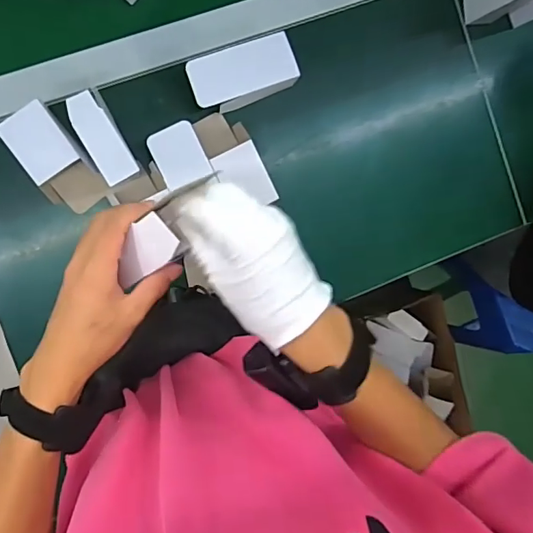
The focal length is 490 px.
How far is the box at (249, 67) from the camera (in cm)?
67.2
